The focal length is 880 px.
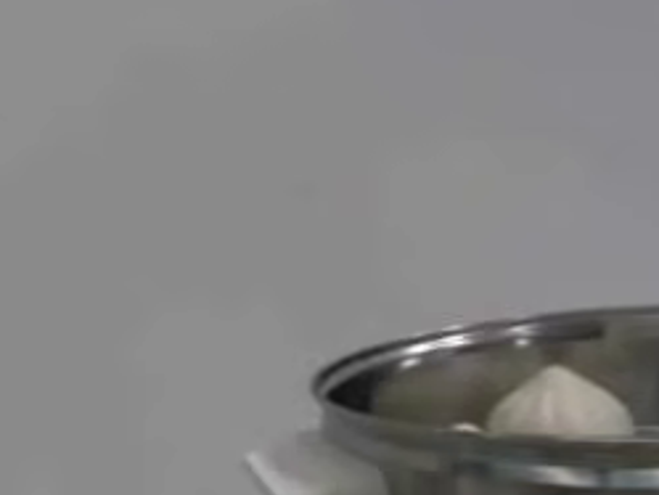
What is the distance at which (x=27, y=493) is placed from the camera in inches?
26.44

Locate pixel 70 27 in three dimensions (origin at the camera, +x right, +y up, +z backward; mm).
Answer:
(-202, 172, -675)

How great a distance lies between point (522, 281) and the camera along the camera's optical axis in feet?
2.50

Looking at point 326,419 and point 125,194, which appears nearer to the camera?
point 326,419

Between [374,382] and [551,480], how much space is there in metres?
0.18

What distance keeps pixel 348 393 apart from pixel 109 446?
0.31 meters

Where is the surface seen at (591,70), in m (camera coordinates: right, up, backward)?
(0.198, 0.136, -0.769)

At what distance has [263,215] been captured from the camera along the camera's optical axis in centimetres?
71.2

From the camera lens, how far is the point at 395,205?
736 mm

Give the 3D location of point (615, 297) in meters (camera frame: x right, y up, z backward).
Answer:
(0.225, -0.044, -0.778)

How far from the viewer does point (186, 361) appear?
27.54 inches

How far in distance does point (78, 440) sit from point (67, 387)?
45 mm

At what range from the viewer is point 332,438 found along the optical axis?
38.2cm

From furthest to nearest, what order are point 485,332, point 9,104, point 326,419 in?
point 9,104 > point 485,332 > point 326,419

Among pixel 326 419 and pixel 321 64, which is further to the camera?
pixel 321 64

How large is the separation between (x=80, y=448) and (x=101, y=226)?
0.18 m

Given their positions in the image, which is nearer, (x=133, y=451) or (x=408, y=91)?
(x=133, y=451)

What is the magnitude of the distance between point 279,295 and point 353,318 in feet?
0.21

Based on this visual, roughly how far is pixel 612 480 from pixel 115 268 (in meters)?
0.47

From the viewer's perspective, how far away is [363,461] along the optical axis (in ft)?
1.18

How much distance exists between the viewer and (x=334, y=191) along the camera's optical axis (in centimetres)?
72.5

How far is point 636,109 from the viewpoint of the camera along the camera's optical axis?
77.8 centimetres

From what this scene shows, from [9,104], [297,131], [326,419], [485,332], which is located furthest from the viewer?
[297,131]
